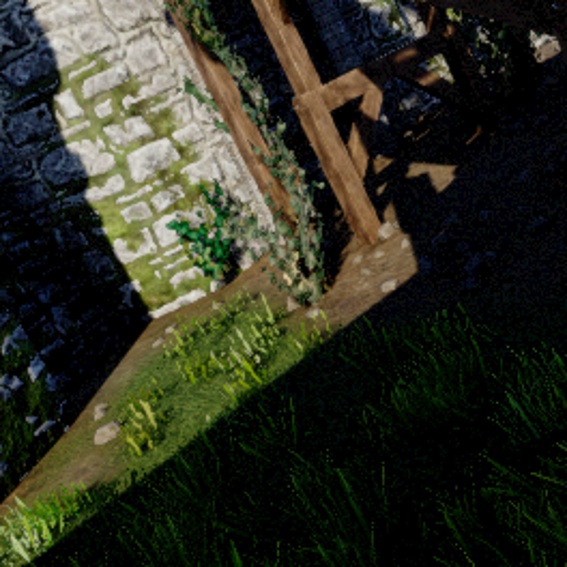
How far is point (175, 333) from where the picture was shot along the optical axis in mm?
10920

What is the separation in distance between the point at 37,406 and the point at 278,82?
7580mm

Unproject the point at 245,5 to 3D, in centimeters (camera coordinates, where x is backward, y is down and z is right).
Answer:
(-1323, -554, -71)

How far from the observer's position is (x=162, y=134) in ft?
41.2

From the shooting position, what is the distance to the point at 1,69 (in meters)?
12.2

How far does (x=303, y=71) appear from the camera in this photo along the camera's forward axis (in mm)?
10059

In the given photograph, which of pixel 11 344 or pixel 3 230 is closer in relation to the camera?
pixel 11 344

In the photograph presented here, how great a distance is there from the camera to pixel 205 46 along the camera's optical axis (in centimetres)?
902

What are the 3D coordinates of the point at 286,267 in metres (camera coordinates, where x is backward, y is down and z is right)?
(-9.36, -0.26, 0.08)

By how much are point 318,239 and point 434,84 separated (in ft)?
12.3

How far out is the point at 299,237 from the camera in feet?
32.0

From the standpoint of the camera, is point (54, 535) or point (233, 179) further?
point (233, 179)

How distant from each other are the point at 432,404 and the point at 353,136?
6.05 metres

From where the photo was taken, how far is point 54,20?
1174 cm

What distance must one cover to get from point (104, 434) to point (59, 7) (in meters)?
7.33

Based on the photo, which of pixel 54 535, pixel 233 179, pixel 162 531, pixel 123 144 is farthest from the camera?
pixel 233 179

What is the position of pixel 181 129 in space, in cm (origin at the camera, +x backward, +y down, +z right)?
(-1270, -289, -183)

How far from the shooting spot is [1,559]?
7.22 metres

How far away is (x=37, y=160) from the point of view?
41.7 ft

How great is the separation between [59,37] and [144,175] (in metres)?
2.70

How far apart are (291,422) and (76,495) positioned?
2.55m

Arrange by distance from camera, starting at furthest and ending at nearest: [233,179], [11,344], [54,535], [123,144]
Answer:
[233,179]
[123,144]
[11,344]
[54,535]

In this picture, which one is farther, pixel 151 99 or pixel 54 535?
pixel 151 99
